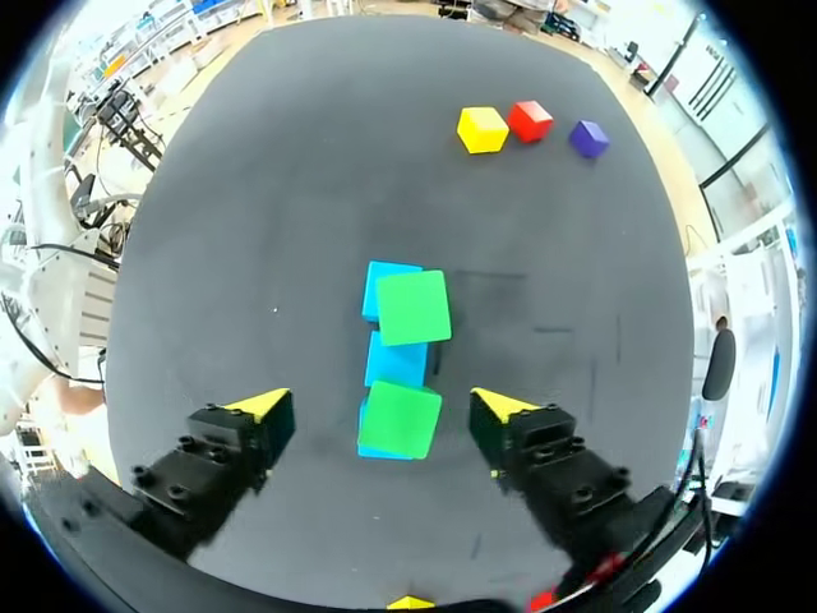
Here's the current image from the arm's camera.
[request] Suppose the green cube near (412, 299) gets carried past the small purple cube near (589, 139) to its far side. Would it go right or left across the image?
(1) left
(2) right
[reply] 2
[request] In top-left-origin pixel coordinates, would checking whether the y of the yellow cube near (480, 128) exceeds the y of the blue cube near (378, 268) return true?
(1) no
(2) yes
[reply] 1
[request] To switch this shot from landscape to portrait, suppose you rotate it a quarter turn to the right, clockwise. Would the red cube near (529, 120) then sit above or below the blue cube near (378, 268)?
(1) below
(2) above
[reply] 1
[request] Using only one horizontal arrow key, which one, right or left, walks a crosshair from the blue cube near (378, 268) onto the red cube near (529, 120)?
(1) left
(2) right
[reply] 2
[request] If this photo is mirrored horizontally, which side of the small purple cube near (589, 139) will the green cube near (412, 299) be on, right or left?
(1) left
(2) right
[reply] 2
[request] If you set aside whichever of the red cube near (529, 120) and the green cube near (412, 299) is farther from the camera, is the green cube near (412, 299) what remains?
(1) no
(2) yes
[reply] 2
